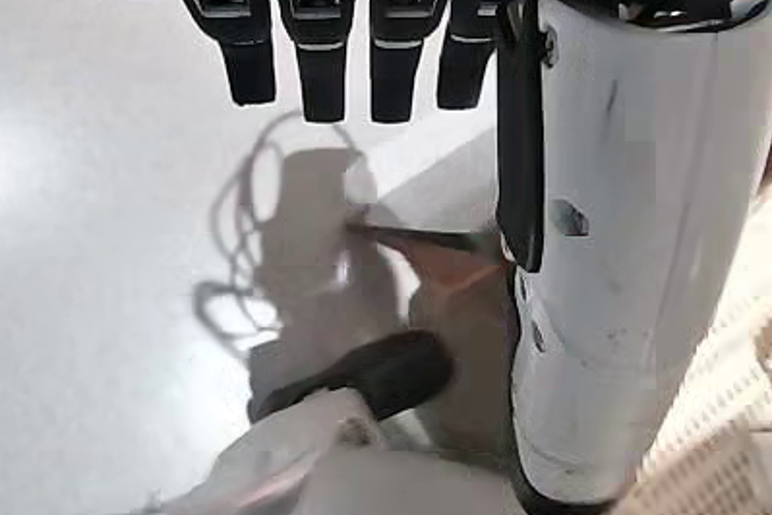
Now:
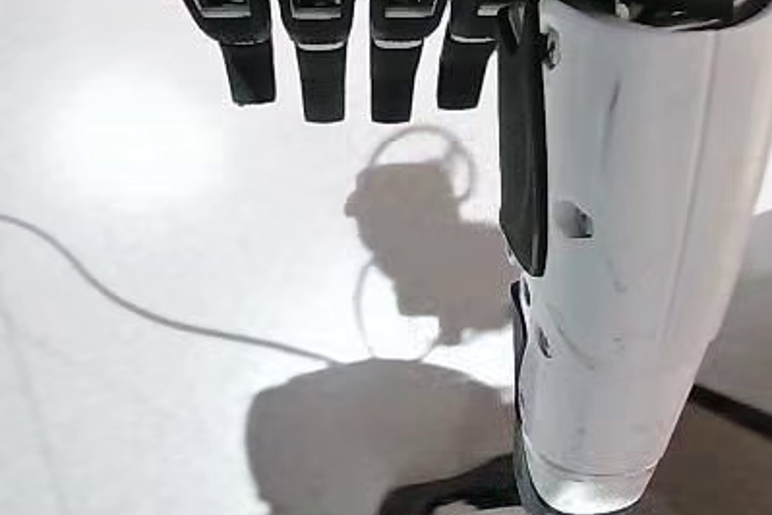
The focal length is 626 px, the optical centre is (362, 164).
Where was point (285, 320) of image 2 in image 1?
[149, 281]
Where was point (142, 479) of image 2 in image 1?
[44, 452]
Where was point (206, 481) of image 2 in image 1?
[106, 436]
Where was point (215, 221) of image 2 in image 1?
[63, 208]
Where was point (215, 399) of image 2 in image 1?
[99, 365]
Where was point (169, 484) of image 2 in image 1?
[72, 449]
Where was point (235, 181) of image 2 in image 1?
[73, 168]
